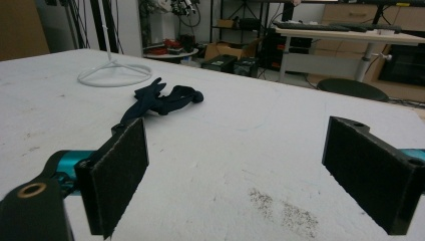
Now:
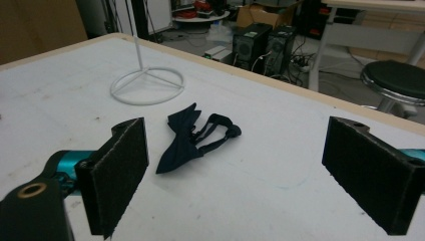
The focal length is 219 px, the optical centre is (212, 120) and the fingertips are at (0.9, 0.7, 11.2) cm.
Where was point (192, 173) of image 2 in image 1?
[157, 124]
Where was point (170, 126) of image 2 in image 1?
[137, 97]
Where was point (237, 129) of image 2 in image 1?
[199, 94]
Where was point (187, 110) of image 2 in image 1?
[153, 84]
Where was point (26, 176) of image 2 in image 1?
out of view
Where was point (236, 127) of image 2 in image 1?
[198, 92]
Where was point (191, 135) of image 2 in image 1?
[156, 98]
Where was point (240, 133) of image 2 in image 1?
[202, 98]
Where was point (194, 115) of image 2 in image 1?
[160, 86]
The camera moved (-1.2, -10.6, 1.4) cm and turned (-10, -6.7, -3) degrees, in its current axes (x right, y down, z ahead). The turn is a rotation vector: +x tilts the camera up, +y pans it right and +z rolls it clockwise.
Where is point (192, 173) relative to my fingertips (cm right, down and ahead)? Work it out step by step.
In image 1: (157, 124)
Lens distortion: small
Corrected for the turn = (157, 124) rotated by (10, 6.7, 3) degrees = (184, 84)
Shift in y = 84 - 173 = -89 px
Pixels from centre = 84 - 120 = -36 px
Depth = (focal length * move down - pixels from centre * move ahead) / shift = (219 * (-10.6) - (-36) * 1.4) / (-89) = (-2321.4 - (-50.4)) / (-89) = -2271 / (-89) = 25.5 cm
Right of the camera = (x - centre x) * depth / focal length = (192 - 212) * 25.5 / 219 = -2.3 cm
Down from the camera = (y - centre y) * depth / focal length = (173 - 120) * 25.5 / 219 = 6.2 cm
From the fingertips = (right, down, depth) - fingertips = (-2.3, 6.2, 25.5) - (0.9, 0.7, 11.2) = (-3.2, 5.5, 14.3) cm
Would the fingertips close on that exact spot? no
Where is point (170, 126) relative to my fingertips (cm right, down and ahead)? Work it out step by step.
In image 1: (137, 97)
Lens distortion: small
Corrected for the turn = (137, 97) rotated by (10, 6.7, 3) degrees = (165, 55)
Shift in y = 55 - 126 = -71 px
Pixels from centre = 55 - 120 = -65 px
Depth = (focal length * move down - pixels from centre * move ahead) / shift = (219 * (-10.6) - (-65) * 1.4) / (-71) = (-2321.4 - (-91)) / (-71) = -2230.4 / (-71) = 31.4 cm
Right of the camera = (x - centre x) * depth / focal length = (170 - 212) * 31.4 / 219 = -6.0 cm
Down from the camera = (y - centre y) * depth / focal length = (126 - 120) * 31.4 / 219 = 0.9 cm
From the fingertips = (right, down, depth) - fingertips = (-6.0, 0.9, 31.4) - (0.9, 0.7, 11.2) = (-6.9, 0.2, 20.2) cm
Would the fingertips close on that exact spot? no
